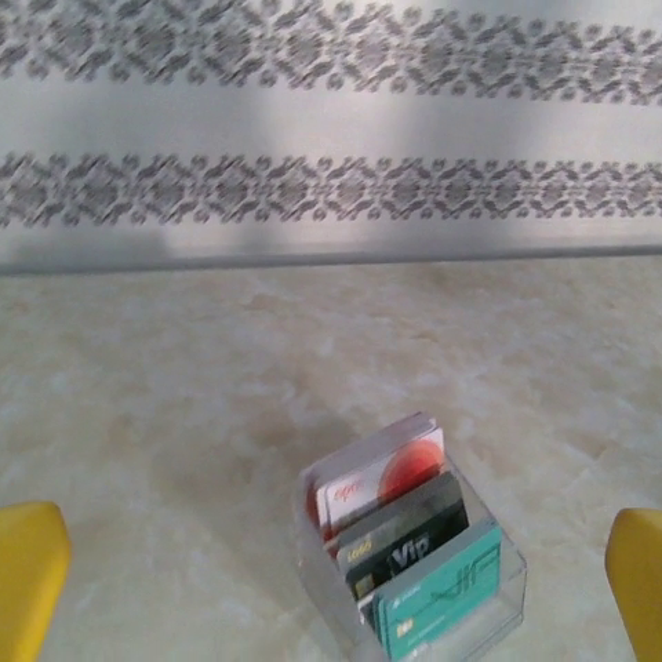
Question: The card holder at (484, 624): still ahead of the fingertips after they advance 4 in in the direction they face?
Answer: Yes.

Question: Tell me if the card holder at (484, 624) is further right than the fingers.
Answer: Yes.

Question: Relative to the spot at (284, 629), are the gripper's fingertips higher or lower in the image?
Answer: Higher.

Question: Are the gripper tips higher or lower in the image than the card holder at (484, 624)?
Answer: Higher.

